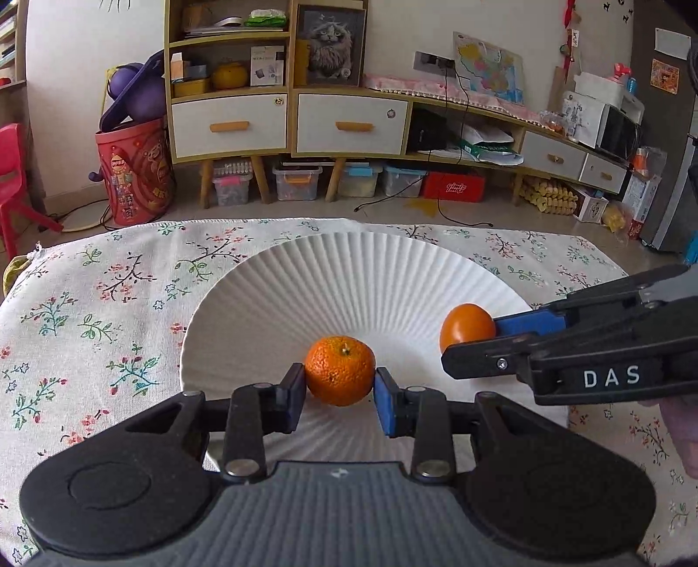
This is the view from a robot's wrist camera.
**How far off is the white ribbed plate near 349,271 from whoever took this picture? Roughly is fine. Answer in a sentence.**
Looking through the camera, the white ribbed plate near 349,271 is about 23 cm away.

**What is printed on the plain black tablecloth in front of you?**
It's white, with a floral print.

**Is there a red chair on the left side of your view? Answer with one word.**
Yes

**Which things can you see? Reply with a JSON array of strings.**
["plate", "orange fruits", "tablecloth", "gripper jaws", "second gripper", "drawers", "plastic bins", "red chair", "framed picture", "red bucket"]

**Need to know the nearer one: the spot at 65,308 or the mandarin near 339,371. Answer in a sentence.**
In the comparison between the spot at 65,308 and the mandarin near 339,371, the closer to the camera is the mandarin near 339,371.

